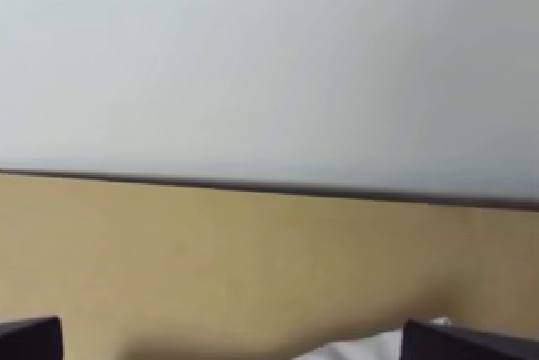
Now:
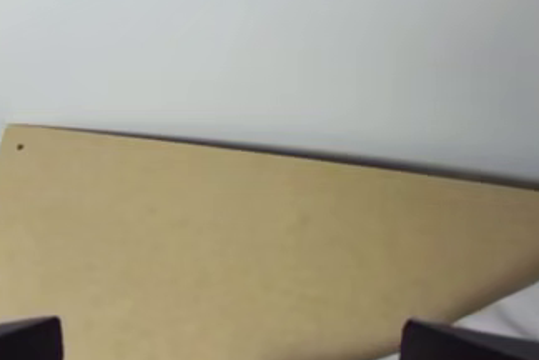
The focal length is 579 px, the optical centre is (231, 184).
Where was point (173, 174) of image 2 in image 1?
[55, 209]
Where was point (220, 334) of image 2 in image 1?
out of view
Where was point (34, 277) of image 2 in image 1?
out of view
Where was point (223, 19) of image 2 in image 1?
[86, 54]
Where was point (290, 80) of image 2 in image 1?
[160, 111]
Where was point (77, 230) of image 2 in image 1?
out of view
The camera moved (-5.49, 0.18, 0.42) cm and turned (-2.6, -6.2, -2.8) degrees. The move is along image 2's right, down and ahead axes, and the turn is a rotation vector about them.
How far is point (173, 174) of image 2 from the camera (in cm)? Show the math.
Match in image 1: (55, 209)
Lens distortion: too large to triangulate
Depth ≈ 54.3 cm
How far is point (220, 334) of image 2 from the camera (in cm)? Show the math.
Match in image 1: out of view, so can't triangulate
Depth ≈ 46.2 cm
